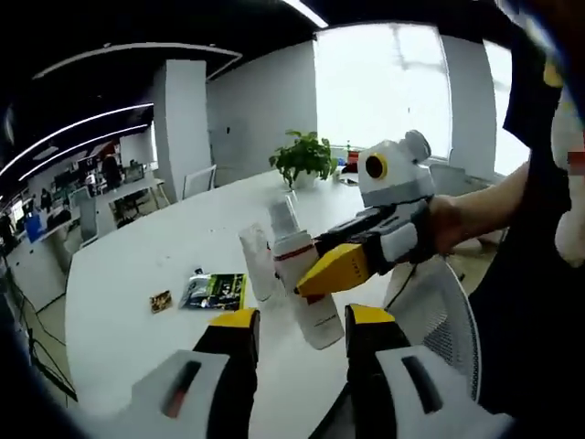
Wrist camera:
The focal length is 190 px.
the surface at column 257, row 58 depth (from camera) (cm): 239.1
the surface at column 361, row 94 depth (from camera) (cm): 198.9
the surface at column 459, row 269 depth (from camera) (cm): 132.1
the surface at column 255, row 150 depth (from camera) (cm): 306.1
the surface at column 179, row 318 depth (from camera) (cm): 32.1
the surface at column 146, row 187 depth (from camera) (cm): 184.5
